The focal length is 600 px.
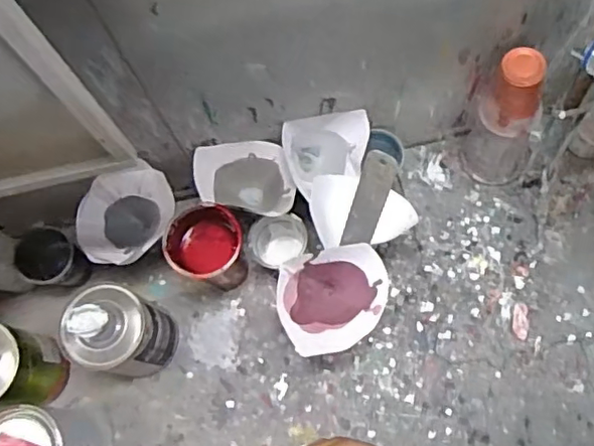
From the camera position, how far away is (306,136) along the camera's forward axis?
2.575 feet

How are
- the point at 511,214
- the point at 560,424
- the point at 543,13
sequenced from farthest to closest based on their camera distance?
the point at 511,214 → the point at 560,424 → the point at 543,13

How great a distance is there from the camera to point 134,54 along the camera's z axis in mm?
557

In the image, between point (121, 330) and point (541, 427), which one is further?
point (541, 427)

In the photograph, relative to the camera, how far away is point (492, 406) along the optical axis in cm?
76.0

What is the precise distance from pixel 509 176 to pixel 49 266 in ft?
2.055

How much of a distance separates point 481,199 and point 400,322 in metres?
0.208

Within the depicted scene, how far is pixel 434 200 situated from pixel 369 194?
29.3cm

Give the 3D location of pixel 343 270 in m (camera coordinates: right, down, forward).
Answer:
(0.055, 0.055, 0.691)

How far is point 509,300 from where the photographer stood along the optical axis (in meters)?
0.784

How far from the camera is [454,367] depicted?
0.774 metres

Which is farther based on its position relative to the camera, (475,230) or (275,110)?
(475,230)

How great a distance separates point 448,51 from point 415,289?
1.040 feet

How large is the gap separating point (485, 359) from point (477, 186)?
23.9 cm

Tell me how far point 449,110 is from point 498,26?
6.57 inches

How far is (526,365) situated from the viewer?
0.771 m

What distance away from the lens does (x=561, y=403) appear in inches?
29.70

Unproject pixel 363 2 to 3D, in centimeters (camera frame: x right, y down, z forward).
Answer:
(6.1, -19.9, 53.9)

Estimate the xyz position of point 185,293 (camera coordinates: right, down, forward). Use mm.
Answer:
(-153, 98, 836)

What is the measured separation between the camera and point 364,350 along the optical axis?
2.608 feet

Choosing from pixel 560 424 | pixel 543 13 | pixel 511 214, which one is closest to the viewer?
pixel 543 13

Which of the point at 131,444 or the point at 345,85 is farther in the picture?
the point at 131,444

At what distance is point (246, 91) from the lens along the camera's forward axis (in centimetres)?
65.0
